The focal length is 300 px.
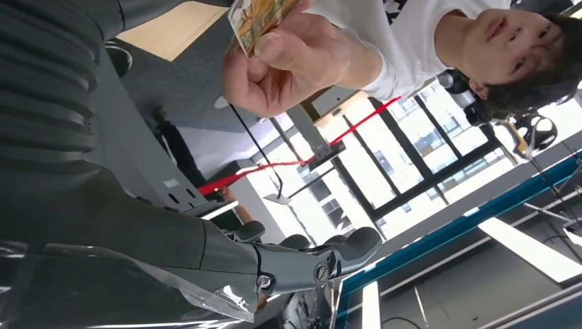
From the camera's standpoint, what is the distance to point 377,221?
5.01 m

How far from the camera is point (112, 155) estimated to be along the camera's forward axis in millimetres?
1042

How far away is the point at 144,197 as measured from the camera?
40.43 inches
